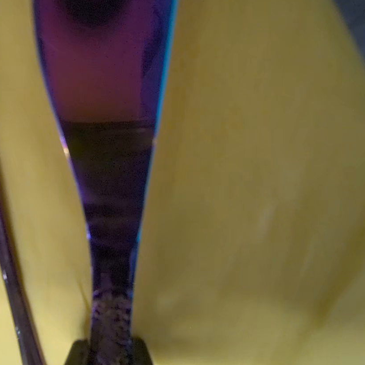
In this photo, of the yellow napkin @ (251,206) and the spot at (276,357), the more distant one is the spot at (276,357).
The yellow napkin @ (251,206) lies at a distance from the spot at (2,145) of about 0.058 m.
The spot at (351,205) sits 0.074 m from the camera.
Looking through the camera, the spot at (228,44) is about 0.056 m away.
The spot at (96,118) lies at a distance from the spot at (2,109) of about 0.020 m.
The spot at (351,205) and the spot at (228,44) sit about 0.042 m from each other.
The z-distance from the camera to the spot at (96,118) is 0.059 m.
